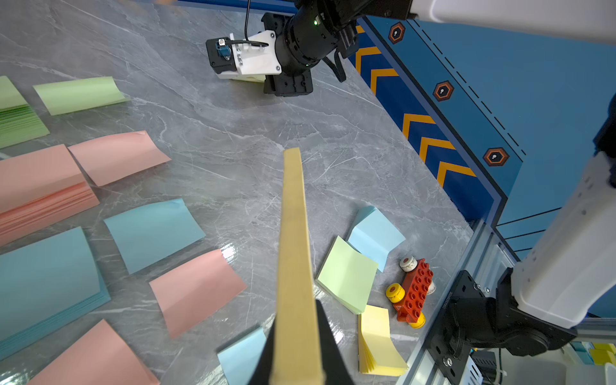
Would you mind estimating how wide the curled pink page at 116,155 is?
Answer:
~5.0 cm
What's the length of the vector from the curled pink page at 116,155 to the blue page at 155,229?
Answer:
~10.0 cm
